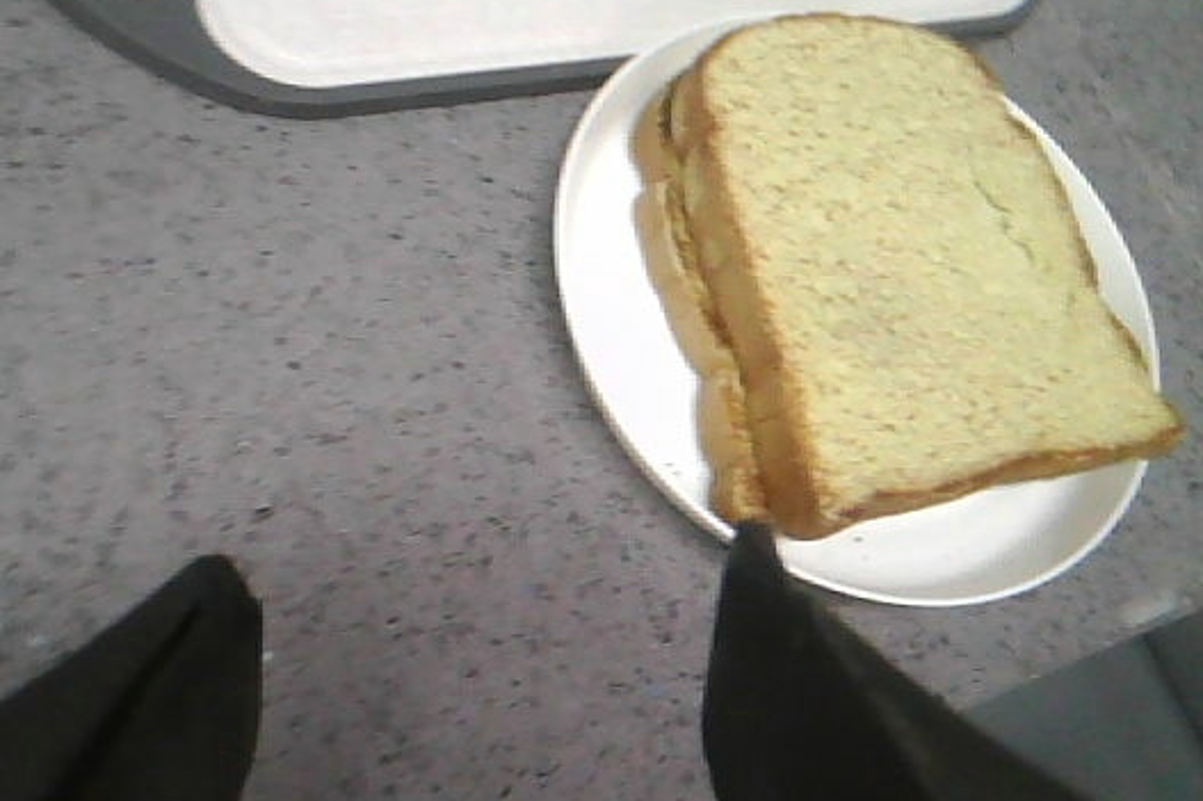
(1) If you covered the right half of this photo with your hand, would most of the plate near [991, 544] still be visible?
A: no
B: yes
Solution: A: no
(2) Which side should I shove the plate near [991, 544] from, left or right, so it slides out of the frame across the closer side edge?
A: left
B: right
Solution: A: left
(3) To shove the cutting board near [352, 1] toward the middle of the image, which side of it do you press on, left or right?
A: right
B: left
Solution: B: left
